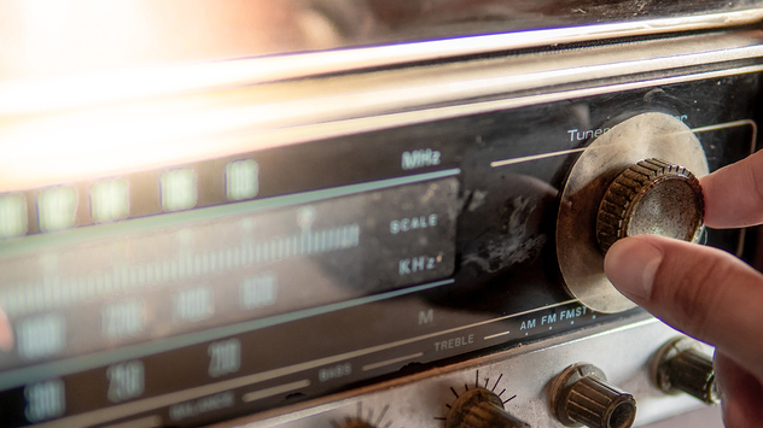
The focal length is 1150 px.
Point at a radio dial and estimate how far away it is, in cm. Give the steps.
Position in the image: (651, 204)
Edge pixels: (596, 216), (702, 192)
Span in the image = sqrt((702 - 596)**2 + (216 - 192)**2) = 109 px
True span ~ 2.8 cm
Depth = focal length * true span / span in the image = 1150 * 2.8 / 109 = 29.5 cm
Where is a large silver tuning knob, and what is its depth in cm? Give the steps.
Position in the image: (627, 199)
Edge pixels: (566, 288), (680, 122)
Span in the image = sqrt((680 - 566)**2 + (288 - 122)**2) = 201 px
True span ~ 5.4 cm
Depth = focal length * true span / span in the image = 1150 * 5.4 / 201 = 30.9 cm
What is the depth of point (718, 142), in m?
0.328
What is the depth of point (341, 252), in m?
0.276
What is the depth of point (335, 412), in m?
0.291
